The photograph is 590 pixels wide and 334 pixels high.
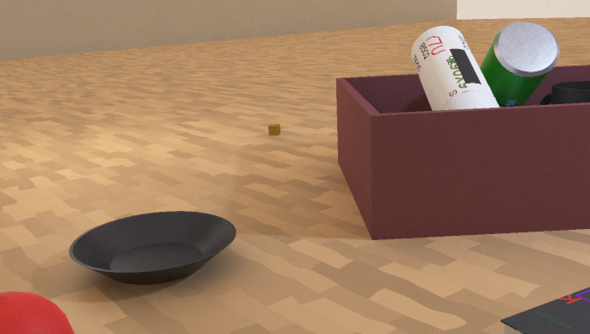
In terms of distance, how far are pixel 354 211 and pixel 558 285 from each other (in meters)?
0.24

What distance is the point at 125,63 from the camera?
2769 mm

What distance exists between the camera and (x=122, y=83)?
199.2cm

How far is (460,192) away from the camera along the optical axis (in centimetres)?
57.8

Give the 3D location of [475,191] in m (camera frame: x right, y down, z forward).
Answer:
(0.168, 0.023, 0.578)

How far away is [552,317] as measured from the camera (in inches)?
14.51

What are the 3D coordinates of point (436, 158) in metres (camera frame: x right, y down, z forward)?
(0.130, -0.008, 0.569)

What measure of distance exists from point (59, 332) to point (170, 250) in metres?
0.23

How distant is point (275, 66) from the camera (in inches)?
89.66

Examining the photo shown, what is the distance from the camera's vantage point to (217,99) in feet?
5.03

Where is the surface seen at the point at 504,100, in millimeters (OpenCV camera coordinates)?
(260, -83, 768)

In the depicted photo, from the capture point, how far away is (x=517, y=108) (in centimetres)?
56.0

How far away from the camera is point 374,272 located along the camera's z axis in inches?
20.36

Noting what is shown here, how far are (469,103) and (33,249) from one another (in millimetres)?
458

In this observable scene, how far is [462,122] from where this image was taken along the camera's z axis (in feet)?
1.84
